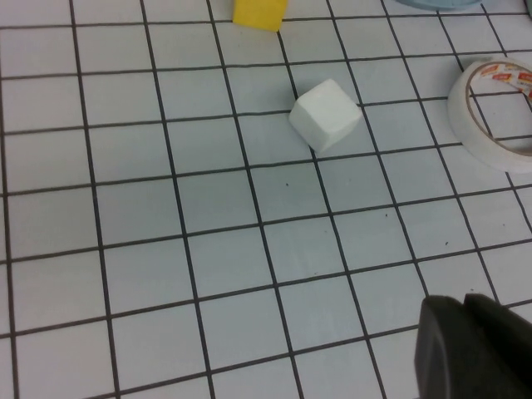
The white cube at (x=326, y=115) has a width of 4.3 centimeters.
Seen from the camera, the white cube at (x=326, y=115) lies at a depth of 35.5 centimeters.
